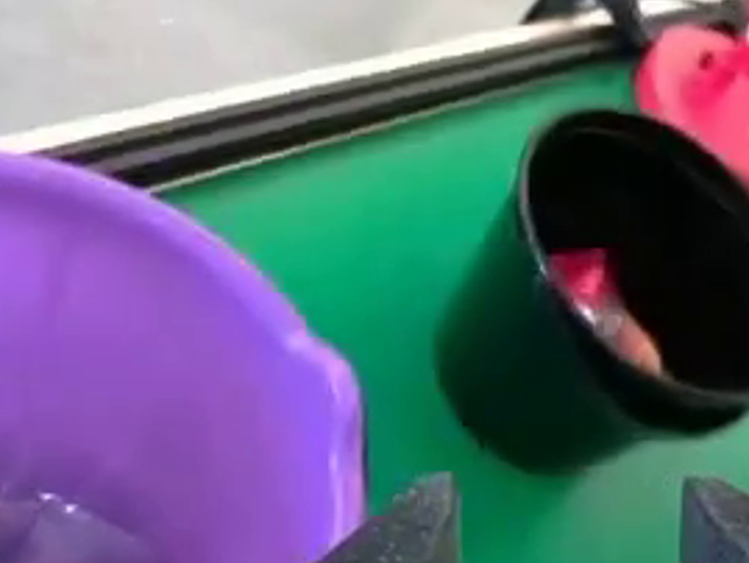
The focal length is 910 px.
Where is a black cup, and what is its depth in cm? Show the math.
Position in the image: (630, 193)
Edge pixels: (557, 468), (709, 158)
Span in pixels = sqrt((709 - 557)**2 + (468 - 158)**2) = 345 px
Real span ~ 16.0 cm
Distance from the camera = focal length * real span / span in pixels = 910 * 16.0 / 345 = 42.2 cm
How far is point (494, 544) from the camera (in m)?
0.396
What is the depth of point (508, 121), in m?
0.545
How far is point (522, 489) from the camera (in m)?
0.418
